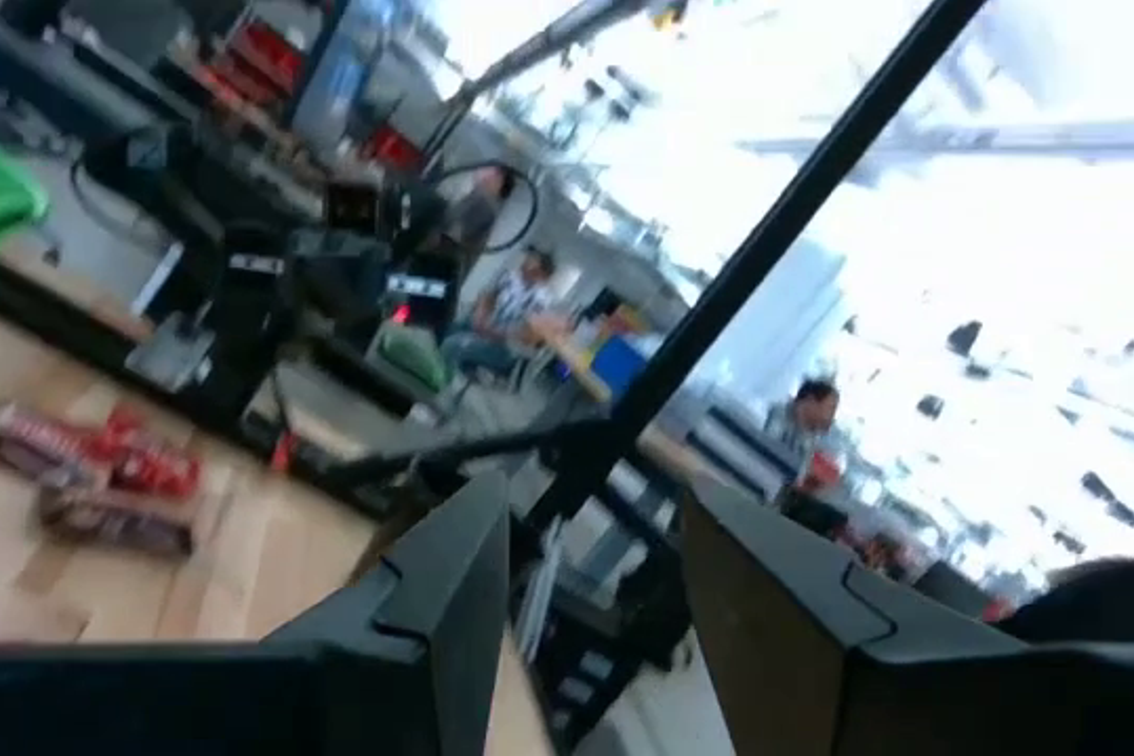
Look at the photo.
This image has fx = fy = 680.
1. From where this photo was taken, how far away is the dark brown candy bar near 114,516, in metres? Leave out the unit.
0.426
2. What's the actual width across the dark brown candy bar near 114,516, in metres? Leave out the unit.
0.033
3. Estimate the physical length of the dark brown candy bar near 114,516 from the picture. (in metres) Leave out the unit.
0.093
